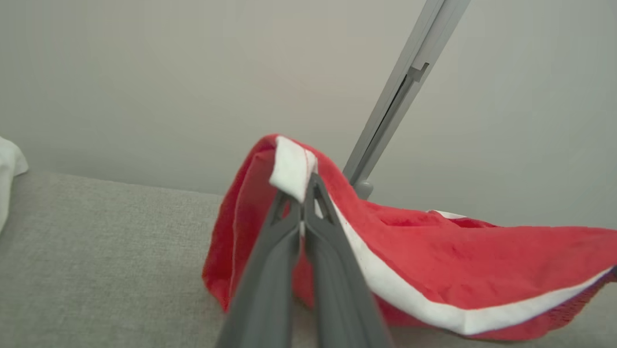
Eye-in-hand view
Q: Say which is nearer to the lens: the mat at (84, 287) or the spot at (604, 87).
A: The mat at (84, 287)
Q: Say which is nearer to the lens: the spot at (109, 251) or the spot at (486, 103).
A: The spot at (109, 251)
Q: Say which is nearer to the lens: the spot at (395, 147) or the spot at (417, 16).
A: The spot at (417, 16)
